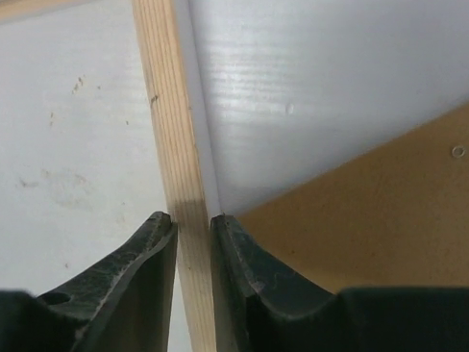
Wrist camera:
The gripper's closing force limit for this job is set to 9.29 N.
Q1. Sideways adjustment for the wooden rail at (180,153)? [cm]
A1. left: 0.5

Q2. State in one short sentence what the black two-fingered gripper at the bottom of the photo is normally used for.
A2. It is normally used for grasping and holding objects.

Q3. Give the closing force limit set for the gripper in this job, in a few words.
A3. 9.29 N

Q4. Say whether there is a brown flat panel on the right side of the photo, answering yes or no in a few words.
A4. Yes, there is one.

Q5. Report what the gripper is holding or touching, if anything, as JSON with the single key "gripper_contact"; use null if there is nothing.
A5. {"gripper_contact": "light wooden strip"}

